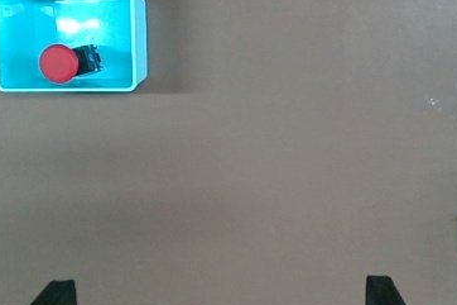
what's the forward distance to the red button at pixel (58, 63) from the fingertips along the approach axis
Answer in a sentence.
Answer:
Along the gripper's pointing direction, the red button at pixel (58, 63) lies ahead of the fingertips by 0.318 meters.
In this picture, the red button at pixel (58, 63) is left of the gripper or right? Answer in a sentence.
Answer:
Measured against the claw, the red button at pixel (58, 63) lies left.
